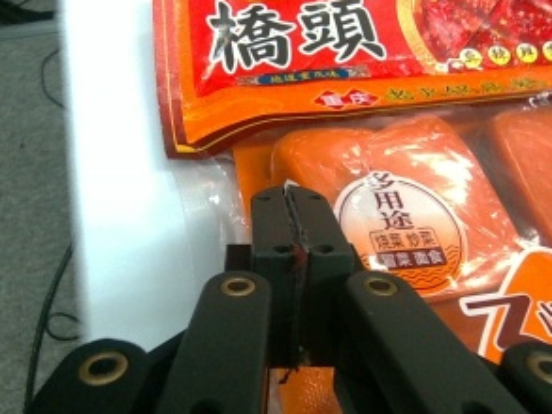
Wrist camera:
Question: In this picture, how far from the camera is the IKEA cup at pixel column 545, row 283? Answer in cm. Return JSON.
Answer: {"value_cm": null}

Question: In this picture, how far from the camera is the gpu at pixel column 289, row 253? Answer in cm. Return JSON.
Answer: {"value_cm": null}

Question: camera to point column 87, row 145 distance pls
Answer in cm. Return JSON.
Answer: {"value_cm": 13.5}

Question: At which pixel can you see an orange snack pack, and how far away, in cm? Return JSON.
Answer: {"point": [432, 209], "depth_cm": 10.5}

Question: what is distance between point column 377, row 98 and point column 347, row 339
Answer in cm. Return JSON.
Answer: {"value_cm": 8.0}

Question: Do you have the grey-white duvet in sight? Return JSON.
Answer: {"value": false}

